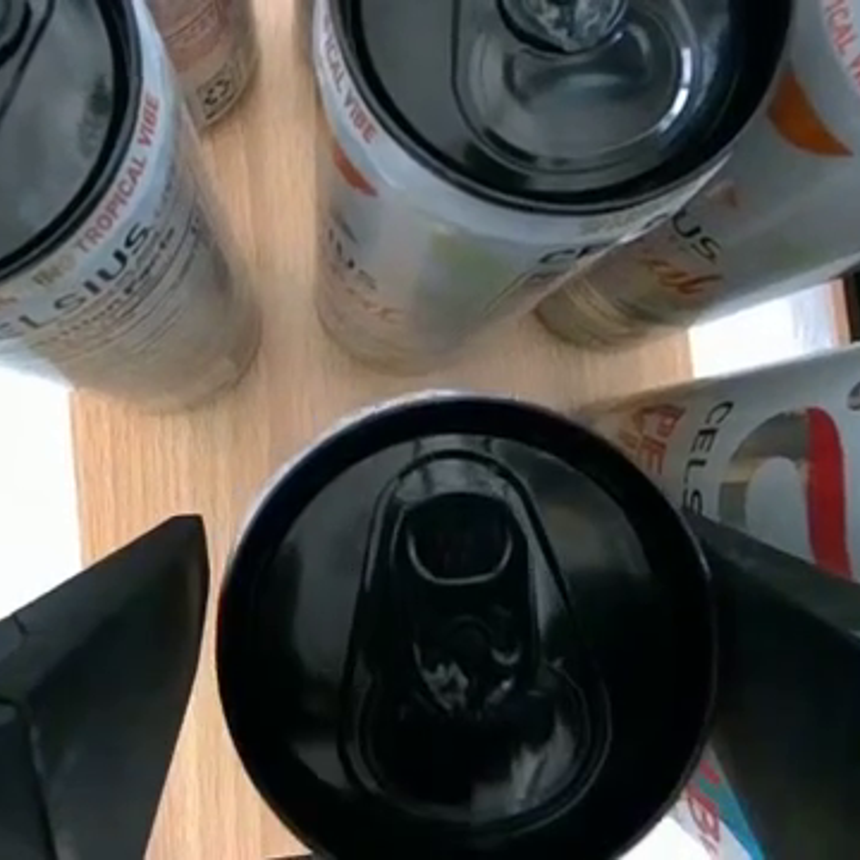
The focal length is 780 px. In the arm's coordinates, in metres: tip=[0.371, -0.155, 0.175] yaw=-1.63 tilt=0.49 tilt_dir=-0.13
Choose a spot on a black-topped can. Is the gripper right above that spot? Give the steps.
Black-topped can: at (464, 627)
Where the gripper would land: (423, 560)
Error right in the image ≈ 0.001 m
Error up in the image ≈ -0.006 m
Image right, in the arm's axes = (cos(yaw), sin(yaw)) = (cos(-1.63), sin(-1.63)) = (-0.059, -0.998)
Image up, in the arm's axes = (-sin(yaw), cos(yaw)) = (0.998, -0.059)
Move = error right × image right + error up × image up = 0.001 × (-0.059, -0.998) + (-0.006) × (0.998, -0.059) = (-0.006, -0.001) m
Target = tip + move = (0.371, -0.155) + (-0.006, -0.001) = (0.365, -0.156) m
Distance to move = √((-0.006)² + (-0.001)²) = 0.006 m
Lined up (within 0.02 m)? 0.006 < 0.02, so yes
